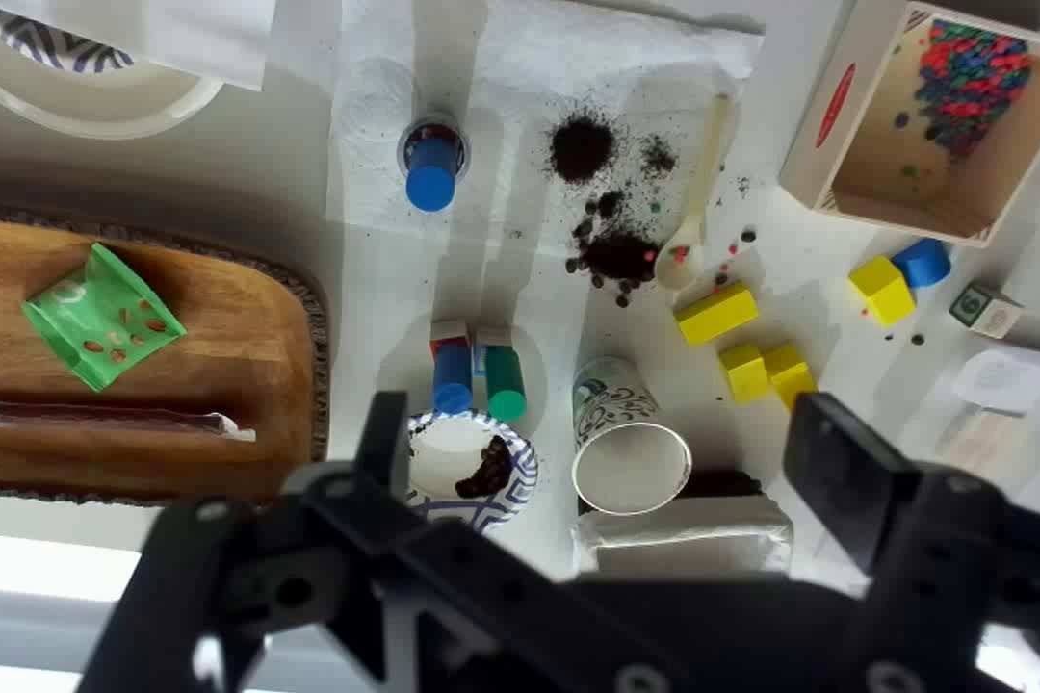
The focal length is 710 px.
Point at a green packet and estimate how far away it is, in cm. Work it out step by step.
Pixel: (100, 317)
Opposite edges: (65, 277), (138, 362)
Size in pixels = √((138 - 65)² + (362 - 277)²) = 112 px
True size ≈ 8.1 cm
Depth = focal length · true size / size in pixels = 710 · 8.1 / 112 = 51.3 cm
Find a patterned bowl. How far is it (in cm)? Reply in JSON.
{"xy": [520, 479], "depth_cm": 63.1}
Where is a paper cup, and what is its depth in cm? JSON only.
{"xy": [615, 400], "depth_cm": 53.2}
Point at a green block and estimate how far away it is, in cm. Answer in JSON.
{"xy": [507, 382], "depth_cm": 52.0}
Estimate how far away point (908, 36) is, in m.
0.47
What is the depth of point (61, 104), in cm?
49.0
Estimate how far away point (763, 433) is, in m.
0.64
